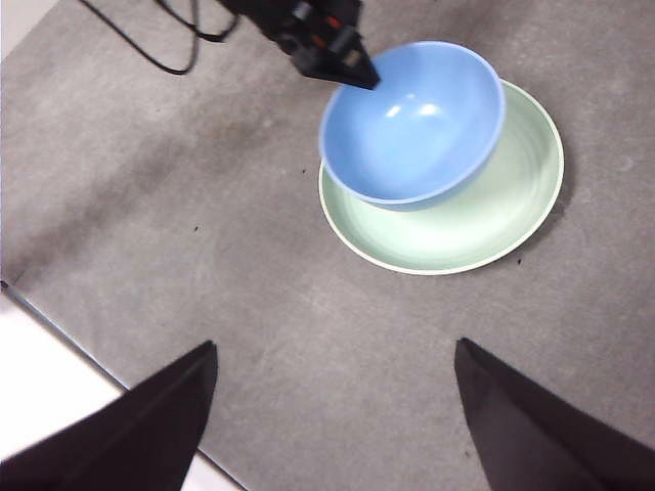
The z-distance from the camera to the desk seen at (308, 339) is 15in.
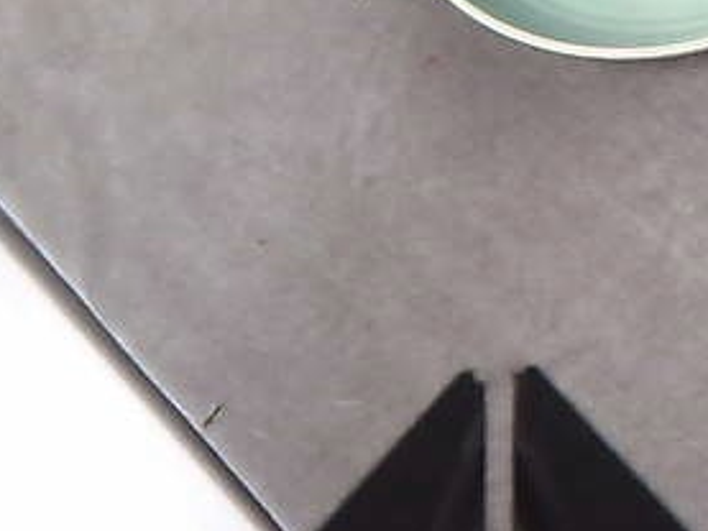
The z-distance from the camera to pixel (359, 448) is 15in.
